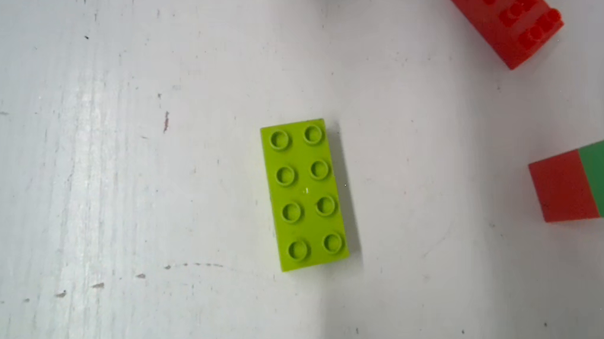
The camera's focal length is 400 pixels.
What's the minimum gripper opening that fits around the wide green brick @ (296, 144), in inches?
1.2
